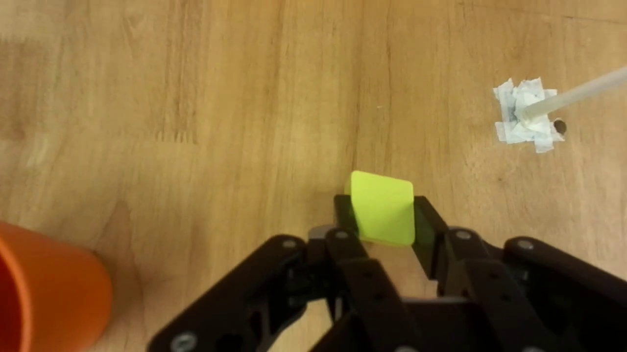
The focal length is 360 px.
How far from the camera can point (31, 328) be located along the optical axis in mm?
97

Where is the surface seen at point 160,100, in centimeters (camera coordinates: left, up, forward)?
(8.5, 4.3, 19.8)

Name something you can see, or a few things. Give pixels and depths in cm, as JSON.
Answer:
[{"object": "yellow block", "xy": [383, 209], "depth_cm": 16.0}]

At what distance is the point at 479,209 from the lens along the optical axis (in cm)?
21.2

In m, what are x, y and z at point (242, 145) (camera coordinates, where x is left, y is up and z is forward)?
(0.040, 0.018, 0.200)

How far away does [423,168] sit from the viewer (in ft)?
0.695

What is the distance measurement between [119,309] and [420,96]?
0.202m

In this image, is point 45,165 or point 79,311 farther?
point 45,165

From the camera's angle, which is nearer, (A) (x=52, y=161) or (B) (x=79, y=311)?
(B) (x=79, y=311)

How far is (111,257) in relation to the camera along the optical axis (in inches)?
7.10

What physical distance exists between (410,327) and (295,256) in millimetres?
46

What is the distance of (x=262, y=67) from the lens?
0.210m

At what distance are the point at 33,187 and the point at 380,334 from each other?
191 mm

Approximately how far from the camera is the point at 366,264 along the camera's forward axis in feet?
0.332

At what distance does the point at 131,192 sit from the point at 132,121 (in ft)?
0.128

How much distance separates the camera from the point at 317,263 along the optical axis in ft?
0.388

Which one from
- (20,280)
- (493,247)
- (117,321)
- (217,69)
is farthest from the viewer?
(217,69)

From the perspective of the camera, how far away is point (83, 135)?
0.622 feet
